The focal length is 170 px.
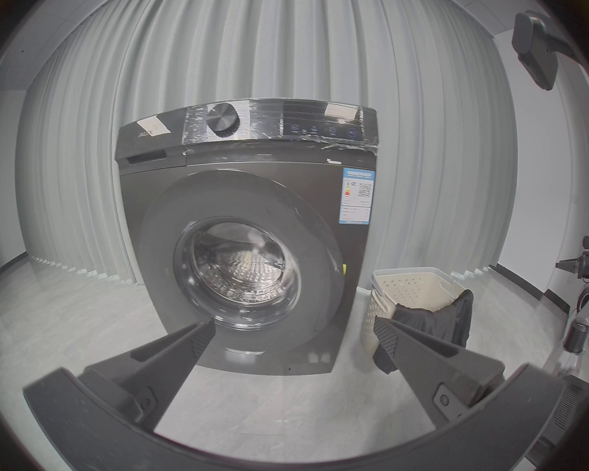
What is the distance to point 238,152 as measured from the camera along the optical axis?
28.4 centimetres

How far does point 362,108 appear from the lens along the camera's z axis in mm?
270

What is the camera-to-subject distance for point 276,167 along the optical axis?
0.30 metres

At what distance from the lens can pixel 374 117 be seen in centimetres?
27.4

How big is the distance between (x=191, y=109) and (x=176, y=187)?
0.16m

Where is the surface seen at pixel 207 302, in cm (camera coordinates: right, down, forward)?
(-24.6, 19.2, 42.9)

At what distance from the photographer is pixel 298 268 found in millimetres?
350

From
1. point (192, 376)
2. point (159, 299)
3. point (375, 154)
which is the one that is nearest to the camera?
point (375, 154)

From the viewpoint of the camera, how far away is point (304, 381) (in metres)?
0.52

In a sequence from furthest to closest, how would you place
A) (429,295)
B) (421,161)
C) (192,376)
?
(421,161)
(429,295)
(192,376)

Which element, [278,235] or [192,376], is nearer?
[278,235]

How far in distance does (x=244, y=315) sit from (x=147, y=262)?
0.975 ft

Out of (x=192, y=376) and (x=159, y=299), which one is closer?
(x=159, y=299)

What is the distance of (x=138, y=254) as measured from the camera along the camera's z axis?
343mm

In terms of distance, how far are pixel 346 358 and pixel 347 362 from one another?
0.02 m

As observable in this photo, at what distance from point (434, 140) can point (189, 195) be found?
131.2 centimetres

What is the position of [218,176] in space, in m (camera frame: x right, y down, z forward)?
(-0.135, -0.106, 0.277)

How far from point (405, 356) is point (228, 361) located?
0.66 metres

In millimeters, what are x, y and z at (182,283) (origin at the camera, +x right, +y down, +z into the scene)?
(-292, 126, 384)

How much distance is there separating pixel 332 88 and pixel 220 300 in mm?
1112

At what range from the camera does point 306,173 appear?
0.30 m

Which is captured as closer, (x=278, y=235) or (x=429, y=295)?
(x=278, y=235)

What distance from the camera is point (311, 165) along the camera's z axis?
0.30 metres
